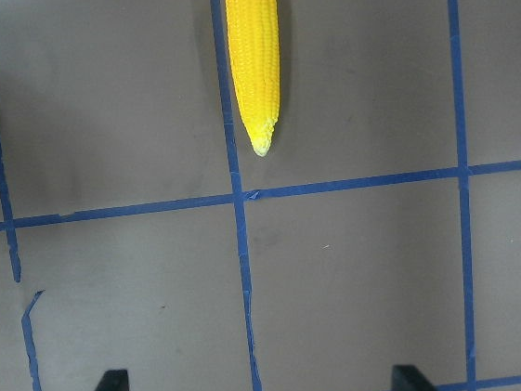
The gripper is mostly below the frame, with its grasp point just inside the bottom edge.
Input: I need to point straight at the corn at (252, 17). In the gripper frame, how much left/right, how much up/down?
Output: It's 0.010 m to the right and 0.219 m up.
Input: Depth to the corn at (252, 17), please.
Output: Estimated at 0.390 m.
